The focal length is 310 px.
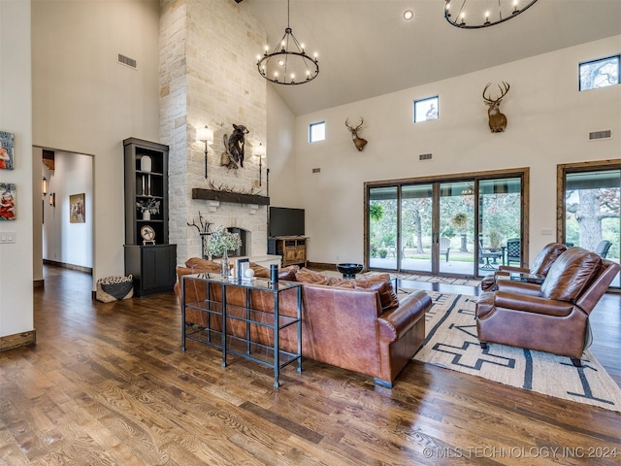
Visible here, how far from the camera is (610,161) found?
5.73m

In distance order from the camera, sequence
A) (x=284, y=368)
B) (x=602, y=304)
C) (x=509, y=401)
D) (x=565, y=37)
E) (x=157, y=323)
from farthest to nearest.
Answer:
(x=565, y=37) > (x=602, y=304) > (x=157, y=323) > (x=284, y=368) > (x=509, y=401)

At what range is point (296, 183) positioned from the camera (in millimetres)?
9680

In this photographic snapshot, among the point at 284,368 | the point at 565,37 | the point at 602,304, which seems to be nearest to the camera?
the point at 284,368

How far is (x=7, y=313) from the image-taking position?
319 centimetres

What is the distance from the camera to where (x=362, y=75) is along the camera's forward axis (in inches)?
303

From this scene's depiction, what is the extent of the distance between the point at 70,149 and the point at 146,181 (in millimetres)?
1226

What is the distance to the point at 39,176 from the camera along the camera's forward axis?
21.5 ft

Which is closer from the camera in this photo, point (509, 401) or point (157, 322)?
point (509, 401)

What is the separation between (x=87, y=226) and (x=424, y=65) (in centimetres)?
924

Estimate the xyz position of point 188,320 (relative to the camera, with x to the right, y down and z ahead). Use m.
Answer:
(-1.53, 1.11, 3.87)

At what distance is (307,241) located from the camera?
372 inches

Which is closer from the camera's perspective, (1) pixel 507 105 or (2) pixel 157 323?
(2) pixel 157 323

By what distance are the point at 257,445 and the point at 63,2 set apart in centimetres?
690

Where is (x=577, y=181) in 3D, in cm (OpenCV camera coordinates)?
(530, -103, 608)

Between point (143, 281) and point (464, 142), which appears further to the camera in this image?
point (464, 142)

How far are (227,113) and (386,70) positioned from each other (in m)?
3.95

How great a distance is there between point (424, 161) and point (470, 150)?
100cm

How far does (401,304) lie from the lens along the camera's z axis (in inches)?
107

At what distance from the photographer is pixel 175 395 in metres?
2.33

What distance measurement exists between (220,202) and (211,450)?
5169mm

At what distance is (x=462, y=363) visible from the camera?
9.39 ft

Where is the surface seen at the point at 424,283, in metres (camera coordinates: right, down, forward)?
(2.48, 1.11, 6.68)
